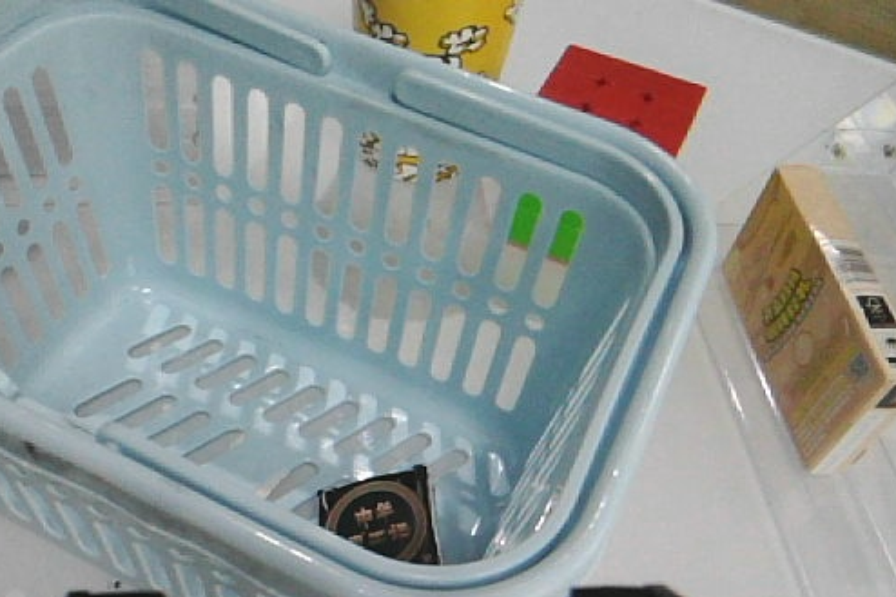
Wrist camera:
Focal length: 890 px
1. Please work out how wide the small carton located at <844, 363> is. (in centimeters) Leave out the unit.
8.3
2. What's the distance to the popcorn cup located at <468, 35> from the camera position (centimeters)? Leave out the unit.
51.1
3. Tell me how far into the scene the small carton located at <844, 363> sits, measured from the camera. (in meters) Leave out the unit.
0.448
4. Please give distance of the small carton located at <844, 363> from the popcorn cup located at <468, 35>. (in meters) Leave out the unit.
0.268
